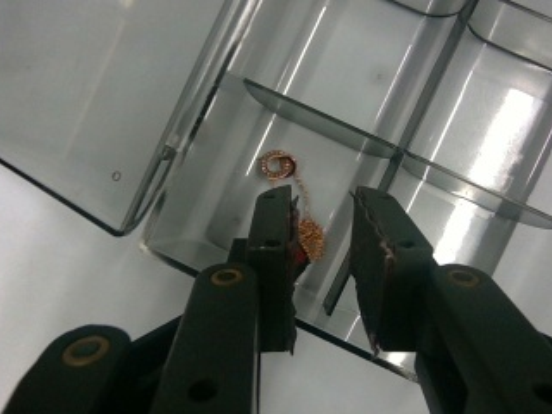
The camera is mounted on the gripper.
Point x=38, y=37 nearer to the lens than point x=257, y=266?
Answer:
No.
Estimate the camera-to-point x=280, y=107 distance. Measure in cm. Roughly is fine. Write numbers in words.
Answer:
Fourteen centimetres.
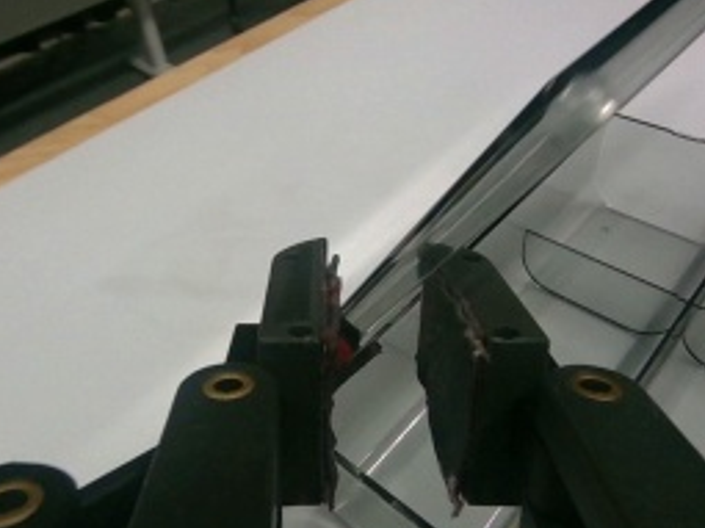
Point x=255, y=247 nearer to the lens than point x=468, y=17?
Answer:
Yes.
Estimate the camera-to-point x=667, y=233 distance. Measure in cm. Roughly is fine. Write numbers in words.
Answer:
Twenty-six centimetres.
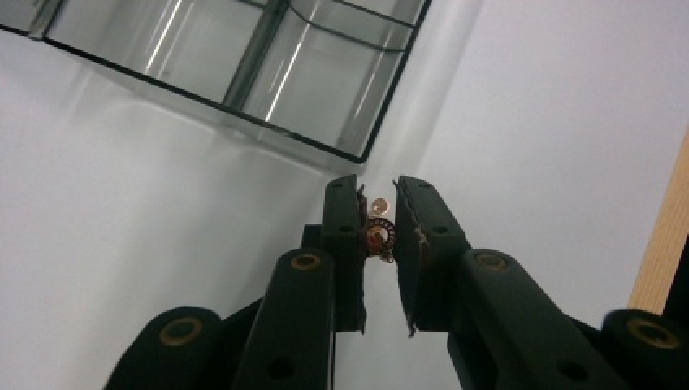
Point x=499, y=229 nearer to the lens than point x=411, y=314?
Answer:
No.
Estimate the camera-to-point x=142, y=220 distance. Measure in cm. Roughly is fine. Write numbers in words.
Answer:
Sixteen centimetres.
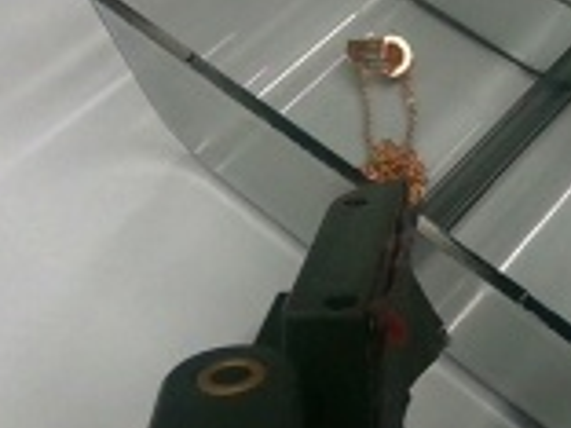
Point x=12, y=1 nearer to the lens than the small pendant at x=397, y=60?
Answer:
No.
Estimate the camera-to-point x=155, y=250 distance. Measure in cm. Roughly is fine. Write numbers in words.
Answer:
Sixteen centimetres.
